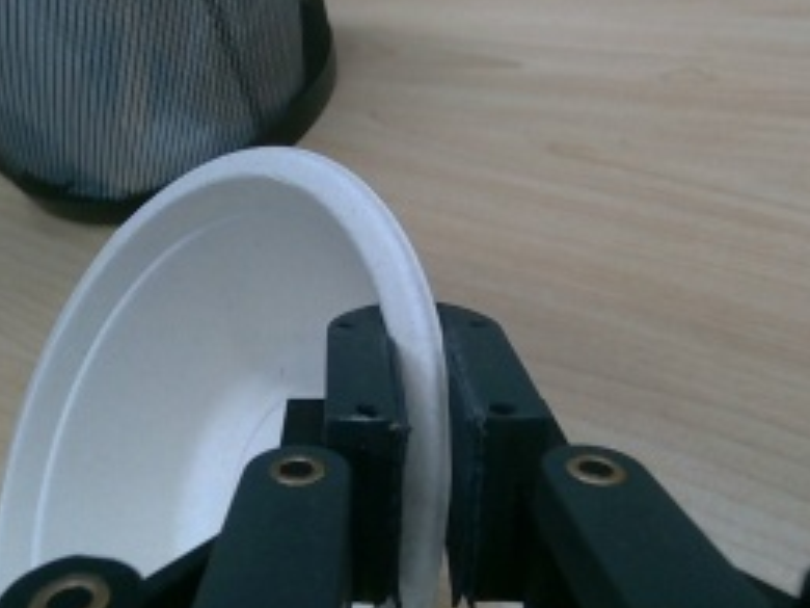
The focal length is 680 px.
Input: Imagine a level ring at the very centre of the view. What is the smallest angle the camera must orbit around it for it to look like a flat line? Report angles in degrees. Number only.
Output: 50
